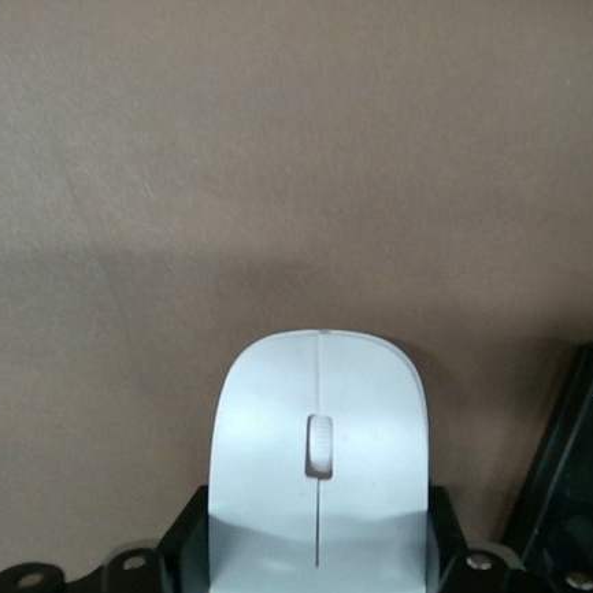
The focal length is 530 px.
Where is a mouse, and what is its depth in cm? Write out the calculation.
Pixel: (318, 482)
Edges: (210, 493), (426, 493)
Size in the image = 426 − 210 = 216 px
Actual size ≈ 5.4 cm
Depth = focal length × actual size / size in the image = 530 × 5.4 / 216 = 13.2 cm
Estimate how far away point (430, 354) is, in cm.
15.1
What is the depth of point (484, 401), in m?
0.153
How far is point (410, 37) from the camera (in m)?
0.140
